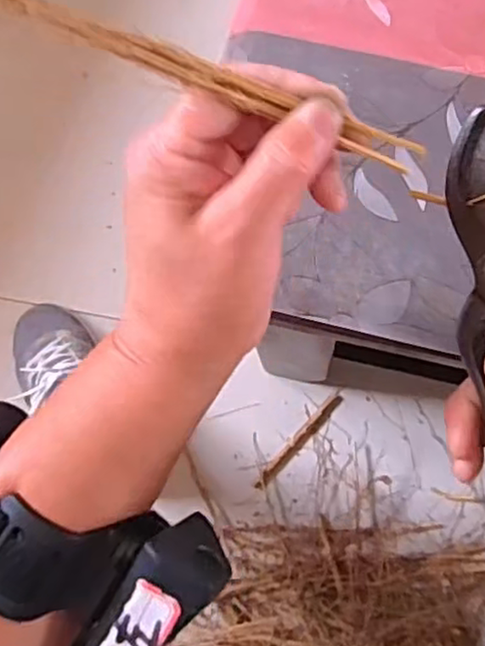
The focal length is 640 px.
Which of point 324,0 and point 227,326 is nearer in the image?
point 227,326

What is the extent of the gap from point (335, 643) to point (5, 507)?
553 mm

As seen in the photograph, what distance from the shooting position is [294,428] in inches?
31.37

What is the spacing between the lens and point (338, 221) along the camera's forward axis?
351mm

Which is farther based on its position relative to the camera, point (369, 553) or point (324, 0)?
point (369, 553)

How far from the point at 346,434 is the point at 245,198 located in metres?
0.619

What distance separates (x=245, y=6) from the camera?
0.389 metres

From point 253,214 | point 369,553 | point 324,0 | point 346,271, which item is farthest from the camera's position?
point 369,553

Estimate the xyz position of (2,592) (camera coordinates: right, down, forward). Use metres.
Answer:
(-0.082, 0.092, 0.262)

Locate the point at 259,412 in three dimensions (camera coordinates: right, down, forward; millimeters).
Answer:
(25, 101, 801)

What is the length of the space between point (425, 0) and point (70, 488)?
0.343 meters

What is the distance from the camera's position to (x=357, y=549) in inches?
29.26

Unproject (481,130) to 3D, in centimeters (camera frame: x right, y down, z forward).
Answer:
(9.7, -7.7, 23.9)

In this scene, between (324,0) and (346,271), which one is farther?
(324,0)

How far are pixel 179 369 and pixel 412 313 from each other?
15.1 cm

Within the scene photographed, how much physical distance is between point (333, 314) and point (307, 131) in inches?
5.64

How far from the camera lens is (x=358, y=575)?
0.728 meters

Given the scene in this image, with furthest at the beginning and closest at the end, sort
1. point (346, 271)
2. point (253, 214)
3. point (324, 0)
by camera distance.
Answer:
point (324, 0), point (346, 271), point (253, 214)

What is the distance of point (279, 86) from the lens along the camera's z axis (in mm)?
214

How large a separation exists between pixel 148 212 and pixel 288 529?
618 mm

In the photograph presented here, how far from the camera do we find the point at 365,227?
347mm

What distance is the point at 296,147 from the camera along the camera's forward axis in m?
0.209

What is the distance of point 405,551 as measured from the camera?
0.764m
